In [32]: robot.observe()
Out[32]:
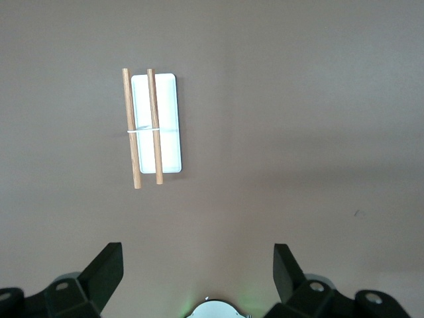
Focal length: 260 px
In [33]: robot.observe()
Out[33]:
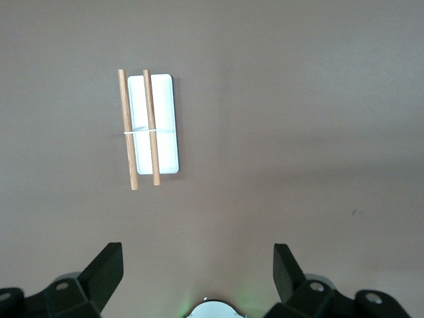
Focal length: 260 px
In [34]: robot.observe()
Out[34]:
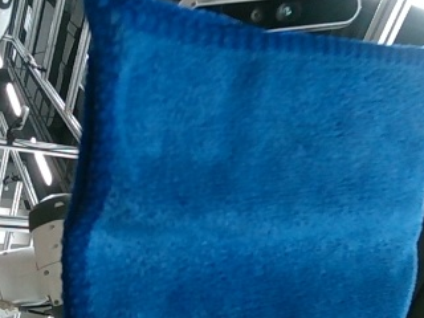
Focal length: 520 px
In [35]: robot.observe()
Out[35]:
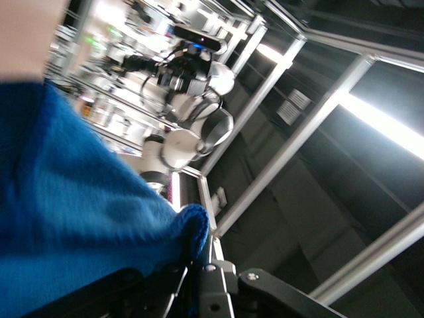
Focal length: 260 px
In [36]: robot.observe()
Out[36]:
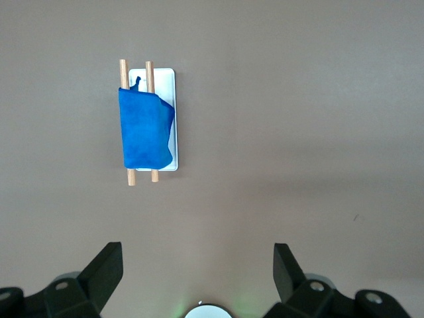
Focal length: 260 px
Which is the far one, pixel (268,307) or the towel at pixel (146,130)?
pixel (268,307)
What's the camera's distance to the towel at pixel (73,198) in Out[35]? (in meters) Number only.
0.185
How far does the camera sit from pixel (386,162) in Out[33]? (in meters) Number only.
0.631
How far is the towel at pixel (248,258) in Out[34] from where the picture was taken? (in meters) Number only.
0.150
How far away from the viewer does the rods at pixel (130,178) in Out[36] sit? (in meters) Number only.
0.514
